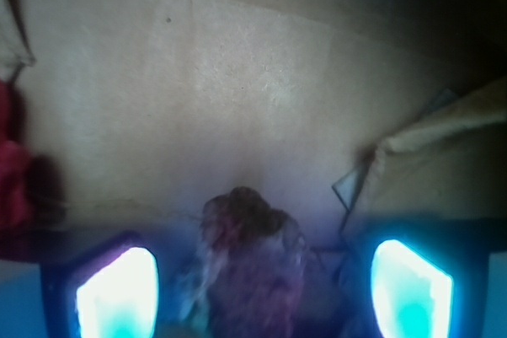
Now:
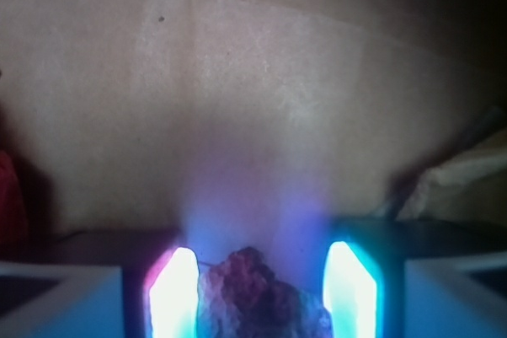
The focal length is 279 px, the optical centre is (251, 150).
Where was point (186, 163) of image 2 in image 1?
[187, 134]
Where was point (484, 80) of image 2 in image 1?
[437, 67]
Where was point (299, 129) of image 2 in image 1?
[279, 107]
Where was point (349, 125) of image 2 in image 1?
[320, 104]
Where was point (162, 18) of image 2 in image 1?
[169, 20]
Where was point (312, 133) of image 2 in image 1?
[289, 111]
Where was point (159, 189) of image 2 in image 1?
[165, 155]
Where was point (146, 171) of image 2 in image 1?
[155, 140]
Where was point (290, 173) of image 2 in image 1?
[272, 143]
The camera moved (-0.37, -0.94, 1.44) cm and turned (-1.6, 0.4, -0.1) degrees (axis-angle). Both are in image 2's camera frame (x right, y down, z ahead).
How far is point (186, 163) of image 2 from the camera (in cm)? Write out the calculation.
Match in image 1: (187, 134)
Lens distortion: small
Without the rotation = (187, 134) rotated by (1.6, -0.4, 0.1) degrees = (185, 126)
Shift in y = 126 - 163 = -37 px
Pixels from centre = 126 - 150 = -24 px
Depth = (focal length × move down - pixels from centre × move ahead) / shift = (279 × (-0.94) - (-24) × 1.44) / (-37) = (-262.26 - (-34.56)) / (-37) = -227.7 / (-37) = 6.2 cm
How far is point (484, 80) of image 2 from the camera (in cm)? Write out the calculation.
Match in image 1: (437, 67)
Lens distortion: too large to triangulate
Estimated depth ≈ 6.7 cm
